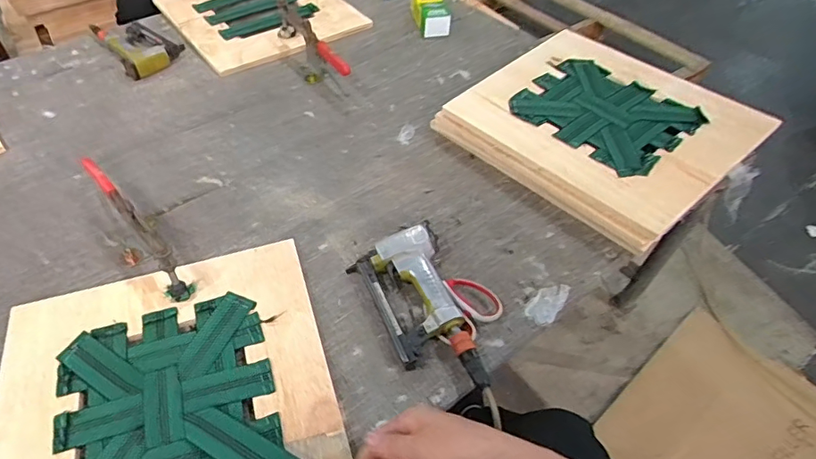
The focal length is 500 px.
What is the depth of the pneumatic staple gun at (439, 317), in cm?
68.8
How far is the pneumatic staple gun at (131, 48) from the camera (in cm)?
116.2
